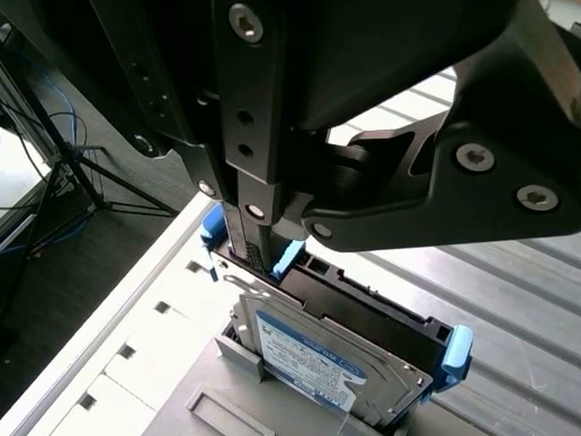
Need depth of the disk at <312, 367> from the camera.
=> 22.9 cm
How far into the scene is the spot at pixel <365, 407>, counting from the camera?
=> 23.2 cm
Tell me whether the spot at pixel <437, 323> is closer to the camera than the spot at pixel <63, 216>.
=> yes
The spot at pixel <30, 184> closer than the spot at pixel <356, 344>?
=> no
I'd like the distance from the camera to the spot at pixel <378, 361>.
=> 17.3 cm
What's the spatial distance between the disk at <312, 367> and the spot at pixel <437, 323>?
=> 8.2 cm
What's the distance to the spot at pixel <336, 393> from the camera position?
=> 24.2 cm
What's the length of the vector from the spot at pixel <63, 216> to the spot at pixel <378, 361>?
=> 133.5 cm
